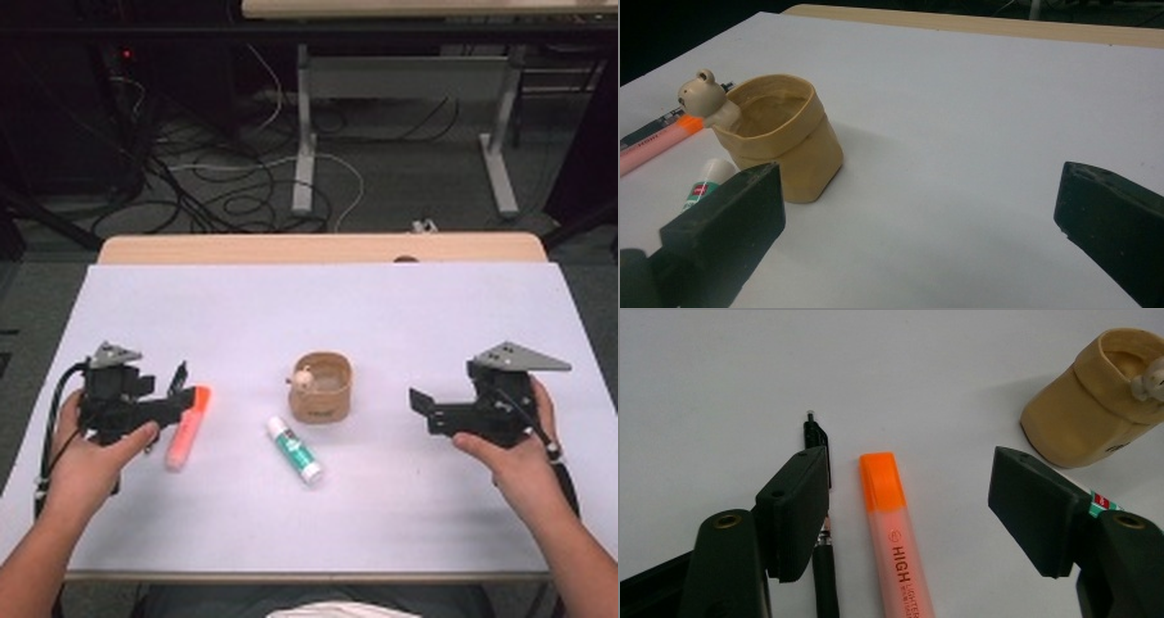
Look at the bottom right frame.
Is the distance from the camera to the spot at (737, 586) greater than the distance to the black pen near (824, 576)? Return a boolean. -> false
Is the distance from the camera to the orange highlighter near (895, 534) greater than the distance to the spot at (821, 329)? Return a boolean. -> false
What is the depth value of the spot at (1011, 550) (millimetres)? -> 180
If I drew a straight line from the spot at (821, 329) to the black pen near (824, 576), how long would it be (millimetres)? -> 213
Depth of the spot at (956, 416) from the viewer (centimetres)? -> 23.0
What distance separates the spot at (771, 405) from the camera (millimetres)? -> 203
